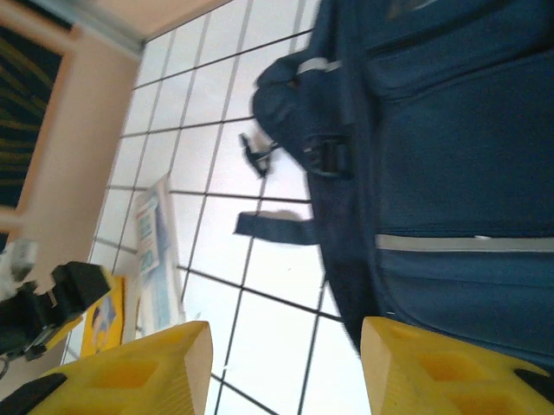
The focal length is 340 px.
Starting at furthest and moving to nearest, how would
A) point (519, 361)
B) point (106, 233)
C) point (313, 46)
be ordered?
1. point (106, 233)
2. point (313, 46)
3. point (519, 361)

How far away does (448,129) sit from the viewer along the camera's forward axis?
0.671 ft

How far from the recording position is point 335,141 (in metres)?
0.273

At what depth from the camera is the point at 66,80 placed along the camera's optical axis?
65.3cm

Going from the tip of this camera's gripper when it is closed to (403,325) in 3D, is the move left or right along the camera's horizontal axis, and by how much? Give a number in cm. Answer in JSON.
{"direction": "right", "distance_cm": 2.9}

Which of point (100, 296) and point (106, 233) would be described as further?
point (106, 233)

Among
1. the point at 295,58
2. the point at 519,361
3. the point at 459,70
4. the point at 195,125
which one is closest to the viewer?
the point at 519,361

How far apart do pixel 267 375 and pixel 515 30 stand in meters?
0.325

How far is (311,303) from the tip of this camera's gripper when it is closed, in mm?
227

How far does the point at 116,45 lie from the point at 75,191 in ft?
1.037

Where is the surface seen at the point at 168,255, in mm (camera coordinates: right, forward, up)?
(-149, 470, -61)

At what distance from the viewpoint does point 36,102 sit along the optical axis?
62.1cm

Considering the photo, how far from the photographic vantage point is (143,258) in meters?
0.509

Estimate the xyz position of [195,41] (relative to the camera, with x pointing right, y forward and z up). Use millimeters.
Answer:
(-133, 553, 277)

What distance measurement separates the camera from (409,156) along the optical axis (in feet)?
0.719

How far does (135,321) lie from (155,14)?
0.543 meters

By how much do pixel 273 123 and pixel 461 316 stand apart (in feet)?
0.827

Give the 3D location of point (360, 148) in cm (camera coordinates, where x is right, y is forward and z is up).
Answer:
(6.2, 25.3, 4.7)

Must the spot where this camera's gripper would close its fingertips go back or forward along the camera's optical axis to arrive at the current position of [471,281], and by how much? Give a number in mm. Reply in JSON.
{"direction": "forward", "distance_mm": 88}

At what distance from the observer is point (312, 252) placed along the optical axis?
0.323 meters

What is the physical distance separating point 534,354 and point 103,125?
0.766 m

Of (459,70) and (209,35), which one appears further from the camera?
(209,35)

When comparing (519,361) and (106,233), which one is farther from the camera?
(106,233)

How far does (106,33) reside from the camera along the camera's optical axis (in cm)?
68.2

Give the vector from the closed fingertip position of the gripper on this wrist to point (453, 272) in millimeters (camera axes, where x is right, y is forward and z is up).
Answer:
(95, 94, 0)

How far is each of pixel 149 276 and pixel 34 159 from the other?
0.351m

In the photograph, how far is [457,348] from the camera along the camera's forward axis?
0.229 ft
